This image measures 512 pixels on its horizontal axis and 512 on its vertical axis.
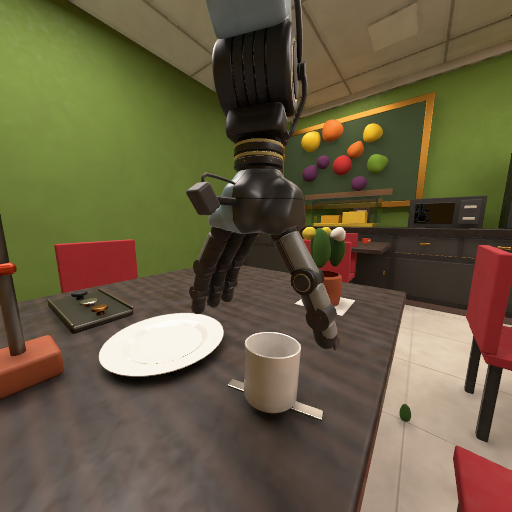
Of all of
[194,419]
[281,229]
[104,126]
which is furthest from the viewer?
[104,126]

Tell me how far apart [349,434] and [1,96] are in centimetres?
321.8

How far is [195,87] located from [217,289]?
160.09 inches

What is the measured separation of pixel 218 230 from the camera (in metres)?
0.26

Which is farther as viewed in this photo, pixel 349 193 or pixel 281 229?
pixel 349 193

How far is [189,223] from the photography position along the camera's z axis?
11.284 feet

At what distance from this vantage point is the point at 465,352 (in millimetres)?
1702

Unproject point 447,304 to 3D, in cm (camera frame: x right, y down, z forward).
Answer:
(233.7, 59.2, 260.3)

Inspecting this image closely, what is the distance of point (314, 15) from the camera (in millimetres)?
2253

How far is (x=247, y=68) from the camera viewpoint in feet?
0.69

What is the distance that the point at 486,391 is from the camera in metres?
0.98

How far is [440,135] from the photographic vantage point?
306.6 cm

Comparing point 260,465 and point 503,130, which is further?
point 503,130

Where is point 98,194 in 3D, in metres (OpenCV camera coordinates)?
(-1.806, -0.705, 2.446)

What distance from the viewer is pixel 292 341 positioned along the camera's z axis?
0.37 meters

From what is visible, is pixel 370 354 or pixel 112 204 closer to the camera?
pixel 370 354

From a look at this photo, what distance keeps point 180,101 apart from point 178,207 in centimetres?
152.6

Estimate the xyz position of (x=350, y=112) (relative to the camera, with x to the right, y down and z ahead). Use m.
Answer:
(1.650, -2.506, 3.724)

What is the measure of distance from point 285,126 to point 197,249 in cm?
352.6

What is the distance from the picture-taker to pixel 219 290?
333 mm

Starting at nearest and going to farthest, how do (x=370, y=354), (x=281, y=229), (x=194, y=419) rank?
1. (x=281, y=229)
2. (x=194, y=419)
3. (x=370, y=354)

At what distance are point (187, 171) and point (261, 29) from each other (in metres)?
3.47

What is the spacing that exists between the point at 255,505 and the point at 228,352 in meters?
0.26
